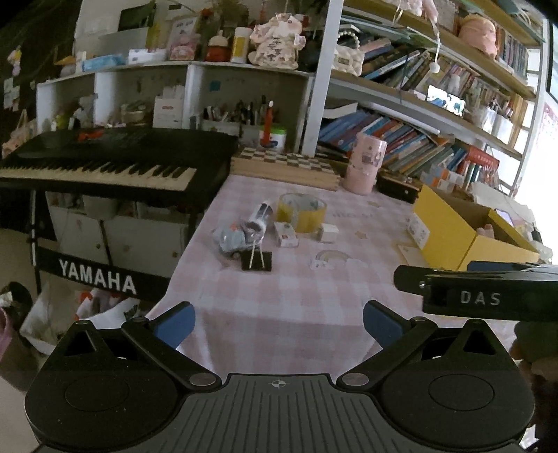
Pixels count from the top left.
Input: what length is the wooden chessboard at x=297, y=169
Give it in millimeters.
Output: 285 millimeters
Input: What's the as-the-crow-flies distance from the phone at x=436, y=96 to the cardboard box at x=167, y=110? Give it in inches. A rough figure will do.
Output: 37 inches
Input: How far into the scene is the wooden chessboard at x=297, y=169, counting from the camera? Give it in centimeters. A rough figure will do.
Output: 65 centimeters
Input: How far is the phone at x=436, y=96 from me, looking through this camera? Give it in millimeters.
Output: 683 millimeters
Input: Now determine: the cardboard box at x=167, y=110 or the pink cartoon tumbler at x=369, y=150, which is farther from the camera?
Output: the cardboard box
